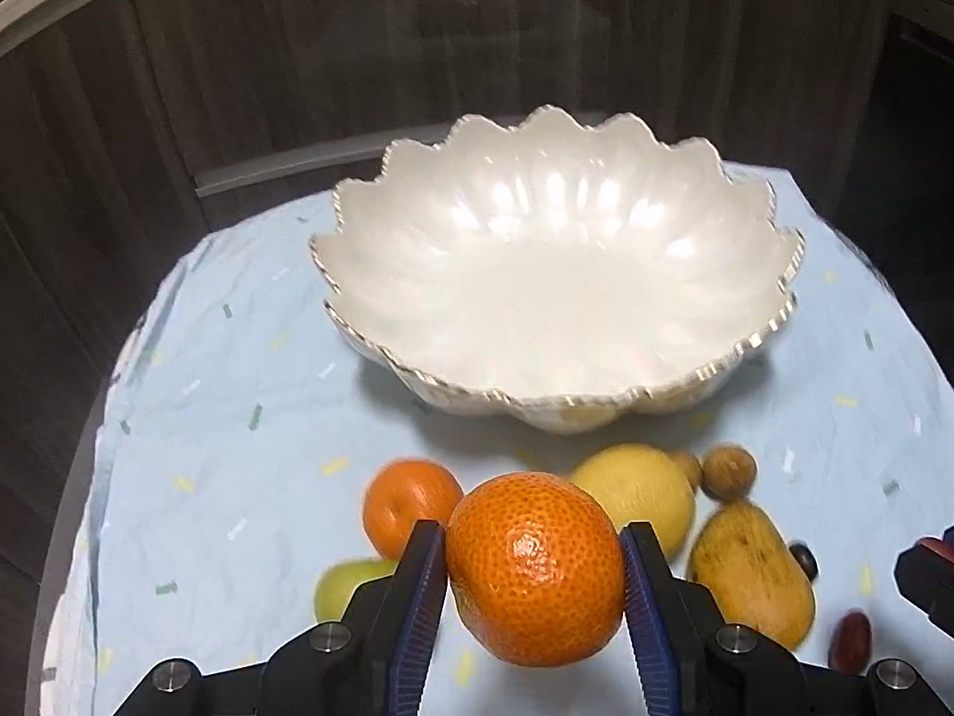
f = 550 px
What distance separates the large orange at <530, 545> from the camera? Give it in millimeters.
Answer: 103 millimeters.
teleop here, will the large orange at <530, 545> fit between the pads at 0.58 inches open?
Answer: Nope.
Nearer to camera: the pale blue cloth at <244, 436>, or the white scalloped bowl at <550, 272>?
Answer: The pale blue cloth.
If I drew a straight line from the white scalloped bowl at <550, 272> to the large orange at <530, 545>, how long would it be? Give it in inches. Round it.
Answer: 11 inches.
